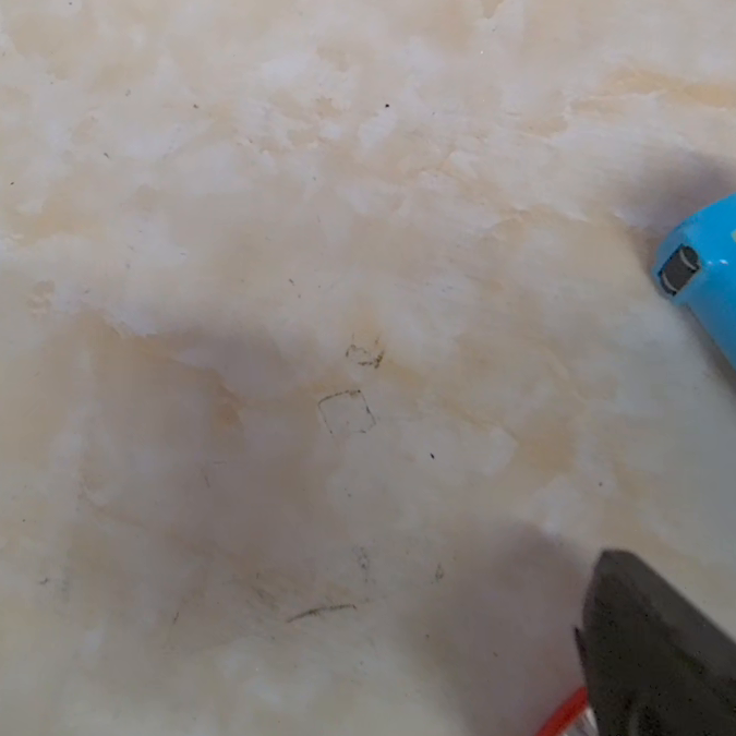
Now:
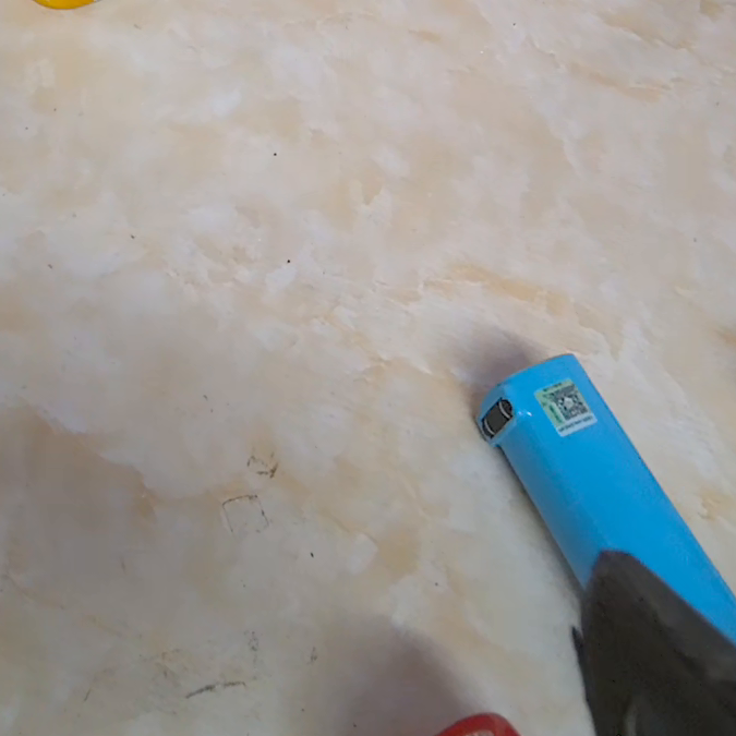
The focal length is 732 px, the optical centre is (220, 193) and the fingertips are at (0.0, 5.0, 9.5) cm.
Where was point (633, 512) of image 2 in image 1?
out of view
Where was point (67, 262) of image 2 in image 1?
[124, 147]
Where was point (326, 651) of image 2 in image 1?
[455, 568]
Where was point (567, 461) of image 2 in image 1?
out of view
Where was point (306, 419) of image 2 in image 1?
[418, 294]
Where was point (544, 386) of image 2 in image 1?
out of view
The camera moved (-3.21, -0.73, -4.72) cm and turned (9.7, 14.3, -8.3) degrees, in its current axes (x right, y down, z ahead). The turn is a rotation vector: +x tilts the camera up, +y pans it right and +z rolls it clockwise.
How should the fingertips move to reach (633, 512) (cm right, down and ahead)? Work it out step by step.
Match in image 1: out of view, so can't triangulate
Depth ≈ 21.9 cm
Right of the camera ≈ 12.4 cm
Down from the camera ≈ 9.0 cm
From the fingertips = (right, down, depth) − fingertips = (12.4, 9.0, 21.9) − (0.0, 5.0, 9.5) = (12.4, 4.0, 12.4) cm
Between the fingers? no
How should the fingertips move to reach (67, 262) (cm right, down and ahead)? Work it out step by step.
Match in image 1: (124, 147)
Lens distortion: small
Corrected for the turn = (124, 147) rotated by (-9.7, -14.3, 8.3) degrees = (-73, 244)
Parallax in x = -73 − 67 = -140 px
Pixels from centre = -73 − 220 = -293 px
Depth = (focal length × move right − pixels from centre × move ahead) ÷ parallax = (732 × (-3.21) − (-293) × (-4.72)) ÷ (-140) = (-2349.72 − 1382.96) ÷ (-140) = -3732.68 ÷ (-140) = 26.7 cm
Right of the camera ≈ -5.6 cm
Down from the camera ≈ 2.3 cm
From the fingertips = (right, down, depth) − fingertips = (-5.6, 2.3, 26.7) − (0.0, 5.0, 9.5) = (-5.6, -2.7, 17.2) cm
Between the fingers? no
